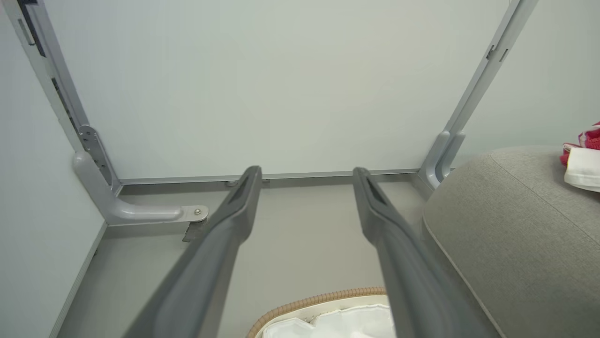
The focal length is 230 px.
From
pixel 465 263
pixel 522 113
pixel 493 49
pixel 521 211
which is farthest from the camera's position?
pixel 522 113

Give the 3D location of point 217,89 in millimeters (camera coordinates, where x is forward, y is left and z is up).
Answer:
(497, 180, 157)

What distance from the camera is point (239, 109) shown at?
536 mm

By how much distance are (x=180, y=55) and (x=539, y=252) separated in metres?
0.704

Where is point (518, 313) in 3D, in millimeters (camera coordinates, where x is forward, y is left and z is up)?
(353, -359, -249)

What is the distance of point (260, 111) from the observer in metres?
0.551

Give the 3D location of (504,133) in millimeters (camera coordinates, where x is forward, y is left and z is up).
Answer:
(796, -729, 103)

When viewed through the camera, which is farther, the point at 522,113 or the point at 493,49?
the point at 522,113

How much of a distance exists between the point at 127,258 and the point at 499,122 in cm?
115.4

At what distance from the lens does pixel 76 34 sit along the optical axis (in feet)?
1.241

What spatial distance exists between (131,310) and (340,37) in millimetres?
698

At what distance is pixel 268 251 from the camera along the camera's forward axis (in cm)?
57.1

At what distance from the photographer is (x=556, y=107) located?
2.521 feet

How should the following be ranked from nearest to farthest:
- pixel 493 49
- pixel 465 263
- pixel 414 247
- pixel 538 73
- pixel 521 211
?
pixel 414 247
pixel 521 211
pixel 465 263
pixel 493 49
pixel 538 73

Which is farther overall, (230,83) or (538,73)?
(538,73)

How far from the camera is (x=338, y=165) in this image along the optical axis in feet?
2.353

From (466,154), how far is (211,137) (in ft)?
2.835

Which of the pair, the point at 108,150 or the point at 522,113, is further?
the point at 522,113

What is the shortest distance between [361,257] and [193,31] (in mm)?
632

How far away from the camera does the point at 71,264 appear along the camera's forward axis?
36.9 centimetres

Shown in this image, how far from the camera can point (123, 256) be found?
50.7 cm

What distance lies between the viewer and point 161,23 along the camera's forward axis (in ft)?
1.316

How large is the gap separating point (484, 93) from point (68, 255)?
1.053 meters
